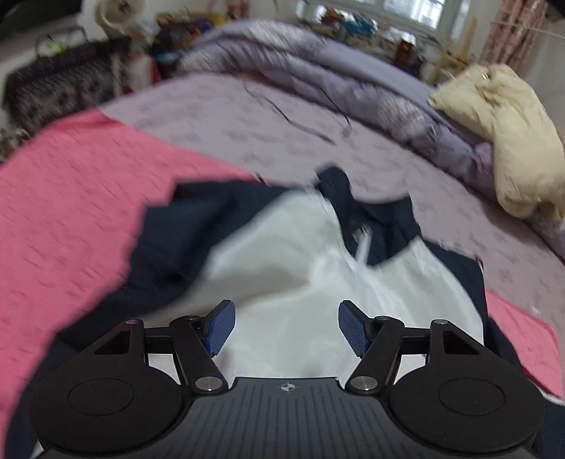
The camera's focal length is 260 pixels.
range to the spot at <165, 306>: 16 centimetres
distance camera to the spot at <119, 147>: 39 centimetres
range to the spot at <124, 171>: 35 centimetres
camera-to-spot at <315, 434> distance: 4 centimetres
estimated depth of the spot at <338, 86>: 67 centimetres
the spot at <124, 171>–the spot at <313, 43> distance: 67 centimetres
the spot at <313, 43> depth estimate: 65 centimetres
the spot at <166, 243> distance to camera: 17 centimetres
